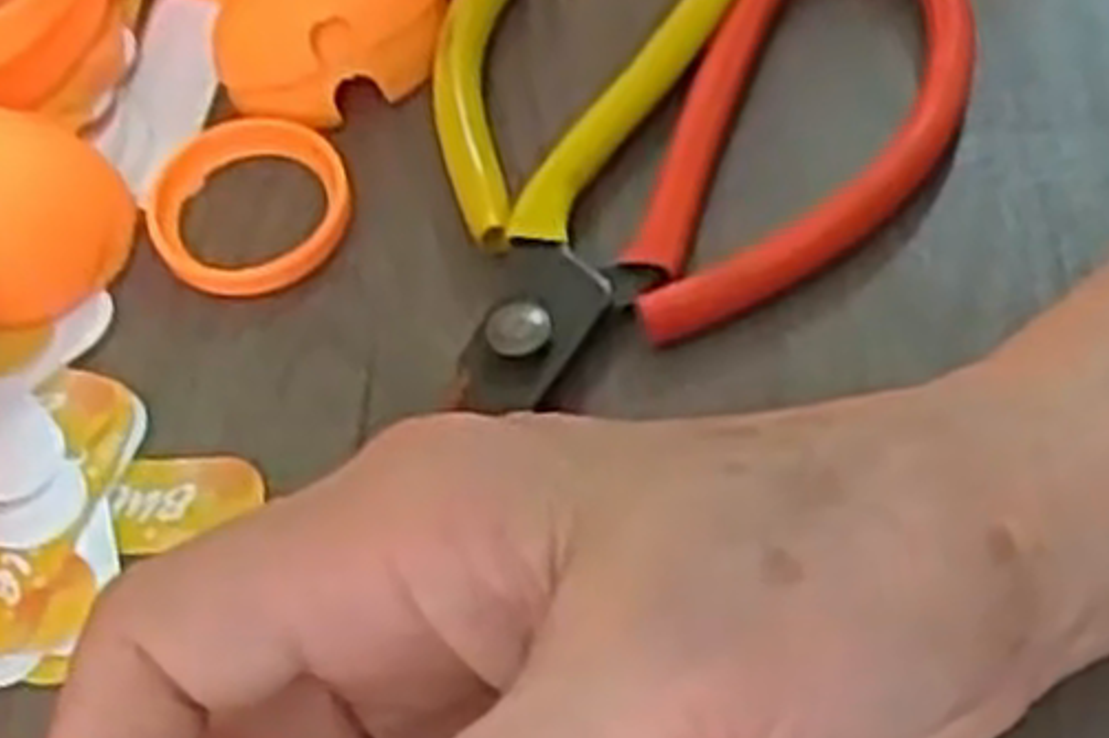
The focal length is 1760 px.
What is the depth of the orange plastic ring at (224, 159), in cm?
30.9
